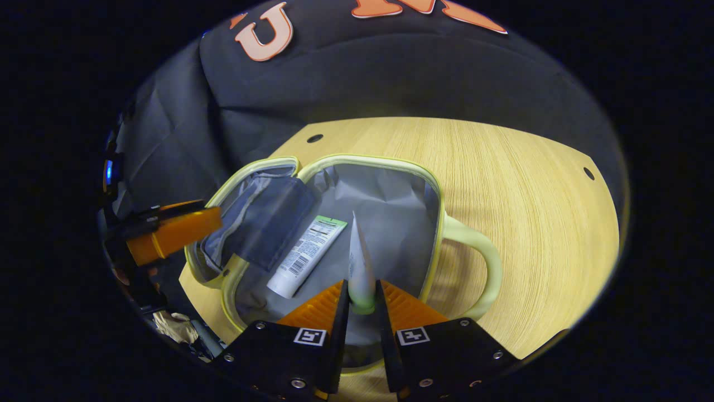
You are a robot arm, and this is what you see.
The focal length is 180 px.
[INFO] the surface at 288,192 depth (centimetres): 25.9
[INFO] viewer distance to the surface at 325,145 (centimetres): 46.8
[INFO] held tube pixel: 357,263
